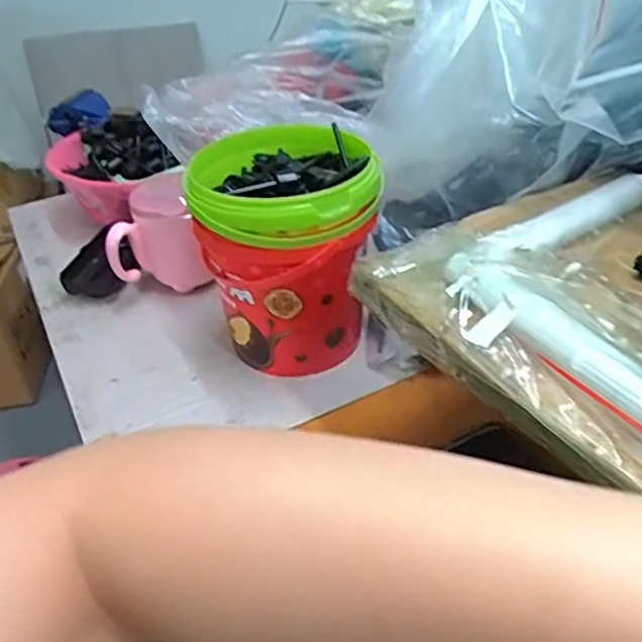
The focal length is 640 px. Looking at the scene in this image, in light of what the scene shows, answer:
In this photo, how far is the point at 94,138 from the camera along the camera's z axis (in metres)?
0.679

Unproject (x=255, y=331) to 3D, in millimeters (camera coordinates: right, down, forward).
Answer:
(-49, 8, 479)

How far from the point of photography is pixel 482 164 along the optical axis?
0.506 m

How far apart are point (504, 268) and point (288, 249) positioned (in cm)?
14.8

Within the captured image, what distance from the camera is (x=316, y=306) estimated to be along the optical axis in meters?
0.452

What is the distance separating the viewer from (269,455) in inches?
7.09

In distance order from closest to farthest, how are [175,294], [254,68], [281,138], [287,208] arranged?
[287,208]
[281,138]
[175,294]
[254,68]

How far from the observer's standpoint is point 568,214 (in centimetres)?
35.9

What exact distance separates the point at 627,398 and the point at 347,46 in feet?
1.773

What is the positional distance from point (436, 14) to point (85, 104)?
0.484 meters

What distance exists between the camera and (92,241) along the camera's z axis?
627 millimetres

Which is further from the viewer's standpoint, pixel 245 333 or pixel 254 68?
pixel 254 68

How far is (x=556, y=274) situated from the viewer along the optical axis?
1.055 feet

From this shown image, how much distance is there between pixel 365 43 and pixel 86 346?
16.91 inches

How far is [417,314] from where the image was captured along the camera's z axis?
0.327 meters

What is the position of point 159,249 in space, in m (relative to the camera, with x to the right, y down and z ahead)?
(-0.140, -0.062, 0.557)

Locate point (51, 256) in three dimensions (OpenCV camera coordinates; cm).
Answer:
(-26.7, -6.4, 63.6)

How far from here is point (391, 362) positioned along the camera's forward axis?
50.3 centimetres

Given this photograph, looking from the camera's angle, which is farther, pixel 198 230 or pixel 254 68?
pixel 254 68

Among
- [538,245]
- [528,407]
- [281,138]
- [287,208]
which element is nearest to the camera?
[528,407]

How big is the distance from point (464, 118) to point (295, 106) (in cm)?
14.5

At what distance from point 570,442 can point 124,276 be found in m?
0.426

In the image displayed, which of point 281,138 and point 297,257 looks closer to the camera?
point 297,257
